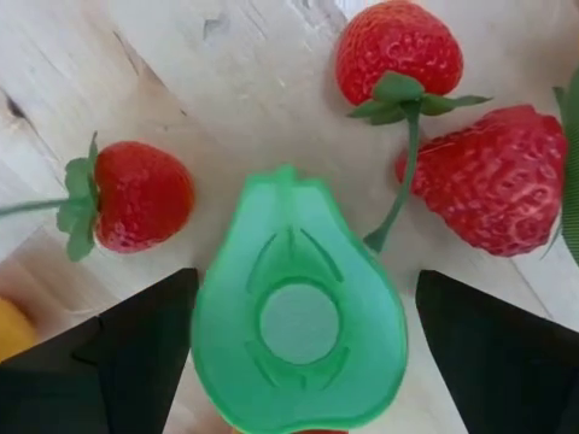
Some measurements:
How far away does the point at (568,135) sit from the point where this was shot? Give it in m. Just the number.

0.082

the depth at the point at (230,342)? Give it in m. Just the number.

0.088

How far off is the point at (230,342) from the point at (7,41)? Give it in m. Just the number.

0.089

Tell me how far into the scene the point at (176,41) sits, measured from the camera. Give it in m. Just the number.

0.092

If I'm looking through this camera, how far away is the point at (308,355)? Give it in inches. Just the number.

3.4

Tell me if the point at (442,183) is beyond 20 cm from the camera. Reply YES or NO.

NO

